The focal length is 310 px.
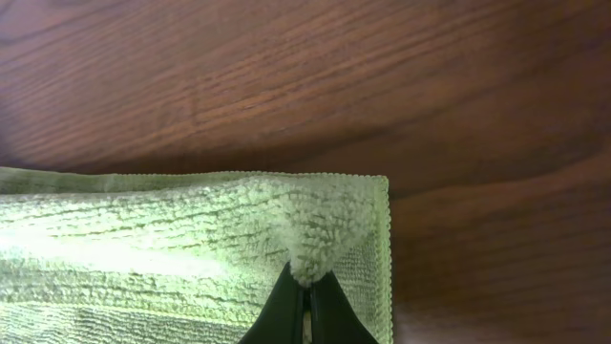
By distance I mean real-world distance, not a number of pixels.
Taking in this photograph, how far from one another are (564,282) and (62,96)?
0.985 feet

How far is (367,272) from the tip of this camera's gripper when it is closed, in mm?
37

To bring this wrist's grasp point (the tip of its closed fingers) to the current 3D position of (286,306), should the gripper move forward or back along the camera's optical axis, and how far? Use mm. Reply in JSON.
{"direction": "back", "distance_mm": 29}

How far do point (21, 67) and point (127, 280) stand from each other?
214 mm

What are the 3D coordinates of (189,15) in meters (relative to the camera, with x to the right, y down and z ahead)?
(-0.071, -0.097, 0.193)

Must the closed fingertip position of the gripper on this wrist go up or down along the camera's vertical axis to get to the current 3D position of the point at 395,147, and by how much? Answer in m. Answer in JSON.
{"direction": "up", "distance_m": 0.045}

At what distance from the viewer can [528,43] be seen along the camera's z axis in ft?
0.407

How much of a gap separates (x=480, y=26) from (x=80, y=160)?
0.779ft

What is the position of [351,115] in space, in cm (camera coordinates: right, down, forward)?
(2.3, -2.6, 14.4)

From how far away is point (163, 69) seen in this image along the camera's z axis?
0.191m

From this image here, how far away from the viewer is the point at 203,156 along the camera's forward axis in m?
0.167

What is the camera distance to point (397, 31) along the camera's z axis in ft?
0.473

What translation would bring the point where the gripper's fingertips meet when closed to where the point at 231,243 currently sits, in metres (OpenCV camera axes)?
(-0.030, -0.004, 0.037)

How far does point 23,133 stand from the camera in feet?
0.743

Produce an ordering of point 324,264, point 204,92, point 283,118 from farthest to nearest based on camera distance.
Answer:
point 204,92
point 283,118
point 324,264

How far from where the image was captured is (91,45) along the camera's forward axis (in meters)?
0.221

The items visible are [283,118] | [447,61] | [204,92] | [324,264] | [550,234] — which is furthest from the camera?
[204,92]

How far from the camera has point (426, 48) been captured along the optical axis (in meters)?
0.138

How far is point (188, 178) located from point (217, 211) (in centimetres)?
3.9

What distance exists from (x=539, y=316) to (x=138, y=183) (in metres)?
0.190

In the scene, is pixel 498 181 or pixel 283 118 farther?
pixel 283 118

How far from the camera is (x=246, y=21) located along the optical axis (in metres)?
0.176

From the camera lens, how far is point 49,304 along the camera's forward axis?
169 mm

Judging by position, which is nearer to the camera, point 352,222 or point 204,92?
point 352,222

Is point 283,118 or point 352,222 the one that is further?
point 283,118

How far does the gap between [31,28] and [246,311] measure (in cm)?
29.0

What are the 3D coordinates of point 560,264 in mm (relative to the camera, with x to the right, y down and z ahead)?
(90, 33, 107)
